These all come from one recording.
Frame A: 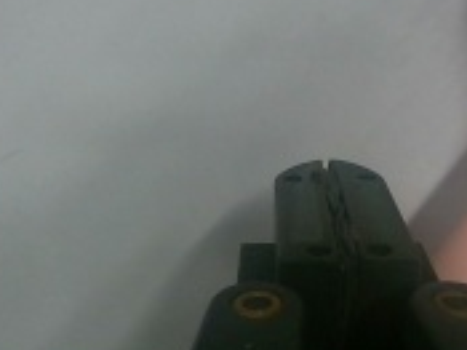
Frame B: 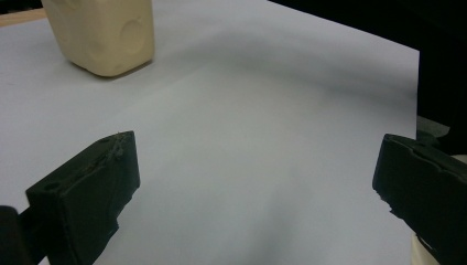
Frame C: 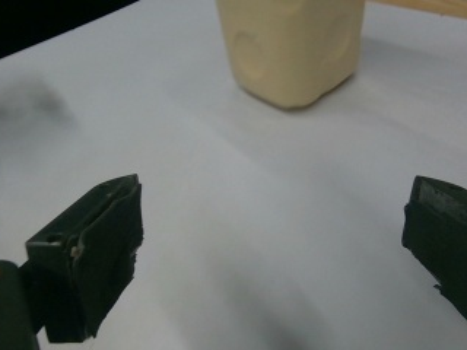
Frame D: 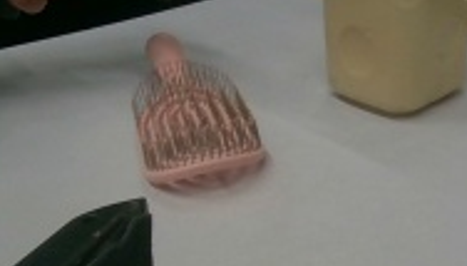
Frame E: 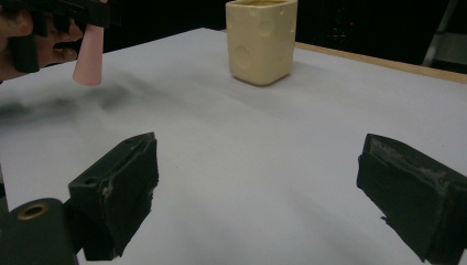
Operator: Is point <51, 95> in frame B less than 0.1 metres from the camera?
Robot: no
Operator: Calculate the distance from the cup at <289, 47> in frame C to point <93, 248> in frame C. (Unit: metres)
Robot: About 0.170 metres.
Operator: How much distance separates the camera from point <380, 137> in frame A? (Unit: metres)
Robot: Its depth is about 0.124 metres.
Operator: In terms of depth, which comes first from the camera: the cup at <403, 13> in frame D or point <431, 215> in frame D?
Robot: Going with point <431, 215> in frame D.
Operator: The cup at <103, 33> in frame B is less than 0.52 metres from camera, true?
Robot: yes
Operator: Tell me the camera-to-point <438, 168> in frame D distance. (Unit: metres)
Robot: Depth: 0.297 metres.
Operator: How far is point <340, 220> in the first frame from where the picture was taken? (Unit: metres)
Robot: Estimated at 0.088 metres.
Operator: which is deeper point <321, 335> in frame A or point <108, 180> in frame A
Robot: Point <108, 180> in frame A is farther.
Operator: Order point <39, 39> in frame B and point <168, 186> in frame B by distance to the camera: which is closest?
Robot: Should be point <168, 186> in frame B.
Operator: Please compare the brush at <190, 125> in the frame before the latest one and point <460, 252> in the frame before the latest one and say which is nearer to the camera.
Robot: Pretty sure it's point <460, 252> in the frame before the latest one.
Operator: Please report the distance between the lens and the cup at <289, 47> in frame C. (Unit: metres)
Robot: Roughly 0.194 metres from the viewpoint.
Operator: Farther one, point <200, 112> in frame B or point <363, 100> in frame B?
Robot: Point <363, 100> in frame B lies farther out.
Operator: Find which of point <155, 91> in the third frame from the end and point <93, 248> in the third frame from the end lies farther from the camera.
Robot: point <155, 91> in the third frame from the end
